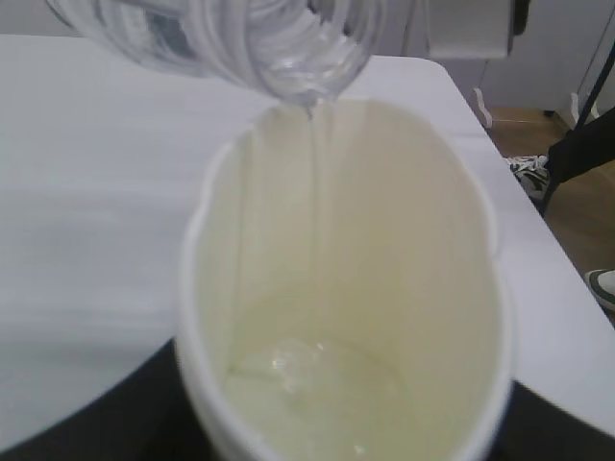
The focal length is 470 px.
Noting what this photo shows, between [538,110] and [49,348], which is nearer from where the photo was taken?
[49,348]

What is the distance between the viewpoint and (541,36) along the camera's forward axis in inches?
72.68

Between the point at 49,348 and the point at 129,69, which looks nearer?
the point at 49,348

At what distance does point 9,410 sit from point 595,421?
220 millimetres

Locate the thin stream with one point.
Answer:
(313, 144)

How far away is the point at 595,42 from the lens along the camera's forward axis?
1.878 m

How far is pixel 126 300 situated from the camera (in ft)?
0.705

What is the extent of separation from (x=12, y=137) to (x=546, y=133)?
6.971 ft

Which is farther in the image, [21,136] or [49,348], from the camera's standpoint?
[21,136]

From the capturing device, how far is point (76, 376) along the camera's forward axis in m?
0.184

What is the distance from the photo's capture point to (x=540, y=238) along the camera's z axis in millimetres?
270

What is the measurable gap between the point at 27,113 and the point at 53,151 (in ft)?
0.194

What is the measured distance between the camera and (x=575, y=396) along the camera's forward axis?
192 millimetres

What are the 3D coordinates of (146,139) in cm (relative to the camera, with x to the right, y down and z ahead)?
(-11.0, -5.1, 32.4)

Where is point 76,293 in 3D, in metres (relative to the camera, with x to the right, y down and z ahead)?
(-0.105, 0.036, 0.216)

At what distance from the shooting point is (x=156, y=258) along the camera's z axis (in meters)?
0.237

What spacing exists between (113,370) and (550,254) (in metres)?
0.224

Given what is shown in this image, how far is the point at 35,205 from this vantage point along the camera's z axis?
10.31 inches

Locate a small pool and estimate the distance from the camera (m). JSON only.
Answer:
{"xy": [313, 380], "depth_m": 0.173}
